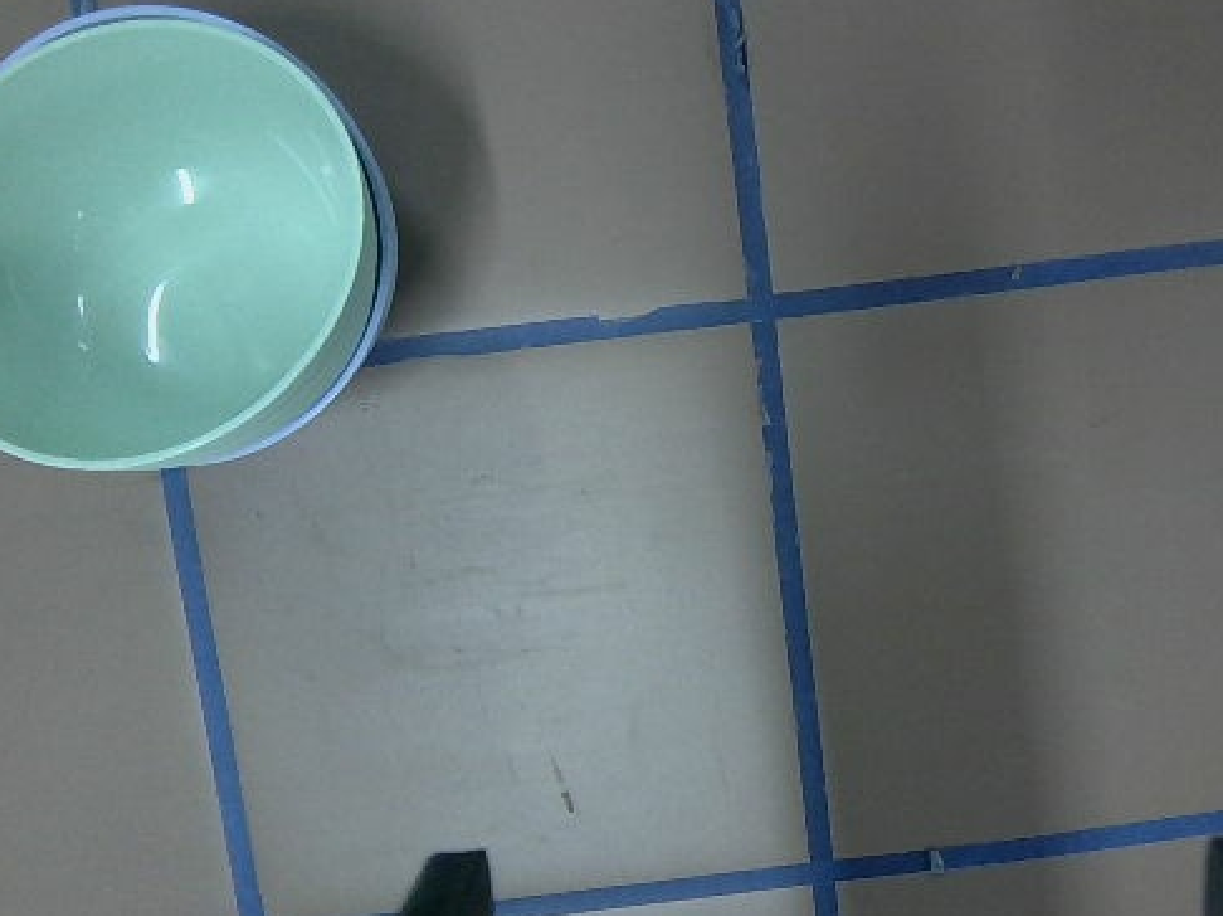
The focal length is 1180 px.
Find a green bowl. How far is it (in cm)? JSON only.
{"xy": [139, 273], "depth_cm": 44.8}
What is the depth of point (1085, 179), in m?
0.457
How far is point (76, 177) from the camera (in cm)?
43.0
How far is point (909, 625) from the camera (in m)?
0.493
